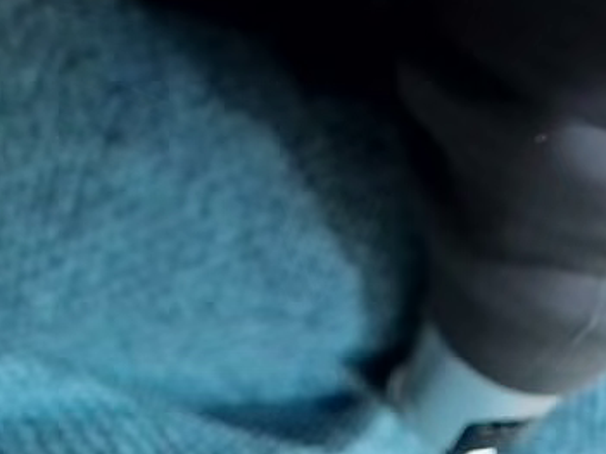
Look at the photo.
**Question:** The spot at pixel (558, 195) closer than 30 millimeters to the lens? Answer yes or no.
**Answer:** No

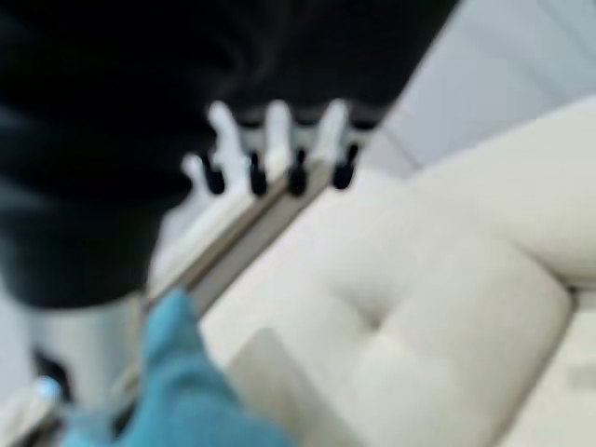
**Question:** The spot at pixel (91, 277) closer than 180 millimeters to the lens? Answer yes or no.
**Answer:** Yes

